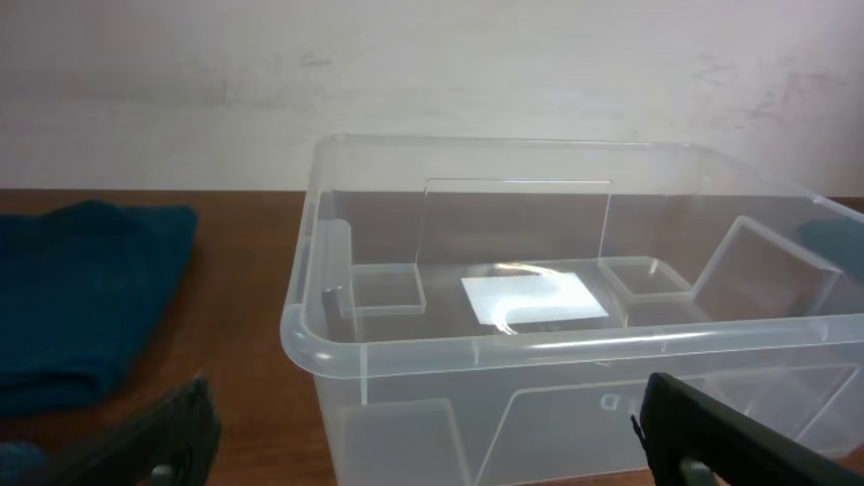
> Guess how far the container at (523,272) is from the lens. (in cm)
About 45.6 centimeters.
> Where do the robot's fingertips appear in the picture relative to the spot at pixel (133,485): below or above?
In the picture, the robot's fingertips are above the spot at pixel (133,485).
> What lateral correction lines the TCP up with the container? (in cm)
It's 9.3 centimeters to the right.
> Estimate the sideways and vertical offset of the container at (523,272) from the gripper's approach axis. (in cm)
You'd move 9.3 centimeters to the right and 15.4 centimeters down.
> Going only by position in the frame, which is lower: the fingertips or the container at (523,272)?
The fingertips are lower in the frame.
